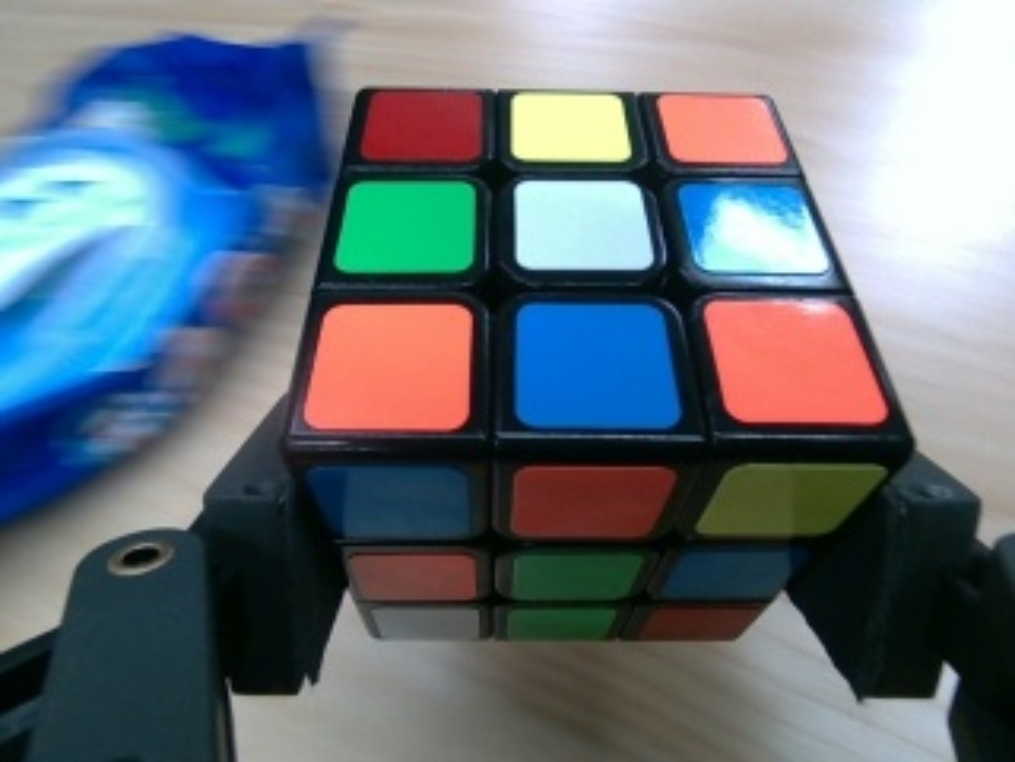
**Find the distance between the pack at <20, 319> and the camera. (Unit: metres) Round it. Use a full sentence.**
In camera coordinates, the pack at <20, 319> has a depth of 0.17 metres.

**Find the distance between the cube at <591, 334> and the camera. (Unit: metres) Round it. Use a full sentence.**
In camera coordinates, the cube at <591, 334> has a depth of 0.07 metres.

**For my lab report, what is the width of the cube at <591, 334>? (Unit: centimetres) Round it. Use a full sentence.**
Side to side, the width of the cube at <591, 334> is about 6 centimetres.

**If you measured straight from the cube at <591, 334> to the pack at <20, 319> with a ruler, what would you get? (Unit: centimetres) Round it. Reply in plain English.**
Straight-line distance, the cube at <591, 334> to the pack at <20, 319>: 17 centimetres.

